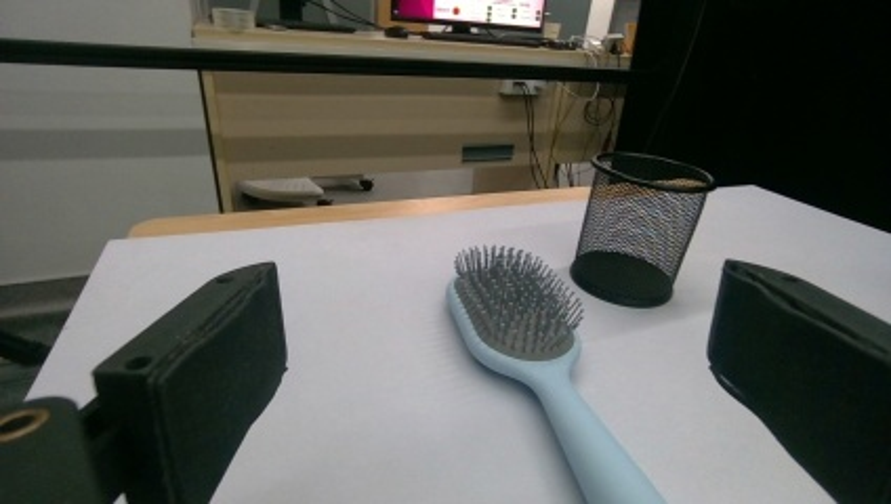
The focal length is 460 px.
length (the cup at [650, 190]) (millimetres) ... 123
the cup at [650, 190] real width (millimetres) ... 74
depth reading for the brush (millimetres) ... 288
depth of the cup at [650, 190] (millimetres) ... 309
estimated depth of the handle (millimetres) ... 186
